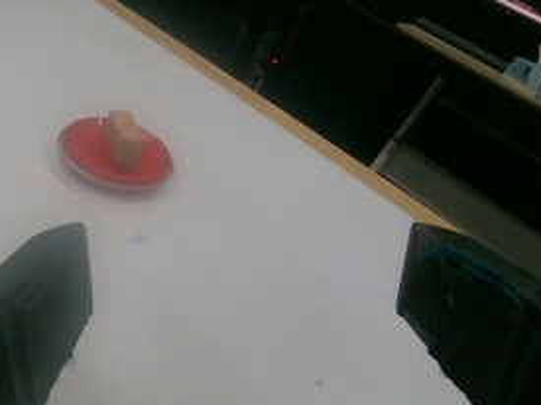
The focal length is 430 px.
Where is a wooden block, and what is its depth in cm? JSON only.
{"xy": [124, 136], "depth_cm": 26.7}
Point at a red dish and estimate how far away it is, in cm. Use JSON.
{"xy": [83, 146], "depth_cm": 28.5}
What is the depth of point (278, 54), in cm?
192.5
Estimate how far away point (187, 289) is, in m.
0.243
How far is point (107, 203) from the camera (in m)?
0.272
